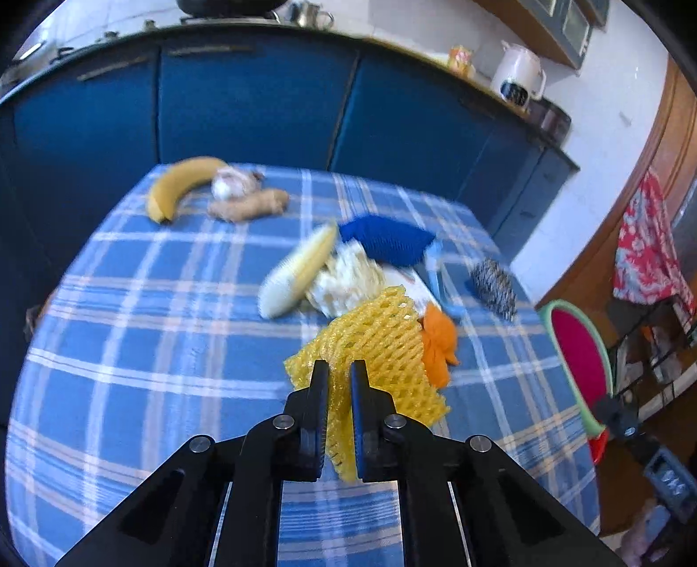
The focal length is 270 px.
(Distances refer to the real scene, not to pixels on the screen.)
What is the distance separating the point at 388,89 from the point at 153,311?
59.7cm

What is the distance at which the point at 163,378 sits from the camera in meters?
0.141

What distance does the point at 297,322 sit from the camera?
204 millimetres

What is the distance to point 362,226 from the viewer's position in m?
0.218

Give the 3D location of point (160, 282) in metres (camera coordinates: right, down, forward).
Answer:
(-0.159, -0.003, 0.191)

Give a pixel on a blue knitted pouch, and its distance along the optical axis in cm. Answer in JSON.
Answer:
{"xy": [387, 241], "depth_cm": 22.5}

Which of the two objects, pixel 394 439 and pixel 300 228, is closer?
pixel 394 439

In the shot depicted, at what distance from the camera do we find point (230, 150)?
1.547ft

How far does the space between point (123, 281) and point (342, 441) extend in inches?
8.65

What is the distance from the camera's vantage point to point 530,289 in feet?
4.356

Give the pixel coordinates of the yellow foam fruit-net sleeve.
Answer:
(374, 344)

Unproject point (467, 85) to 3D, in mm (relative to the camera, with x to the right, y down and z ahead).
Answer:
(309, -513, 515)

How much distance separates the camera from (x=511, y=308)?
0.264m

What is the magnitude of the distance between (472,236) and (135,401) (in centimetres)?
44.8

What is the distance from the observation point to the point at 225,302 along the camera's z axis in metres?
0.198

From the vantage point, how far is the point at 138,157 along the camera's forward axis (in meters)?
0.377

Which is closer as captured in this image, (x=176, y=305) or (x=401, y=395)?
(x=401, y=395)

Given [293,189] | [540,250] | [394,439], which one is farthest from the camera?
[540,250]

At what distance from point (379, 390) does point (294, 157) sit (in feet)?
1.847
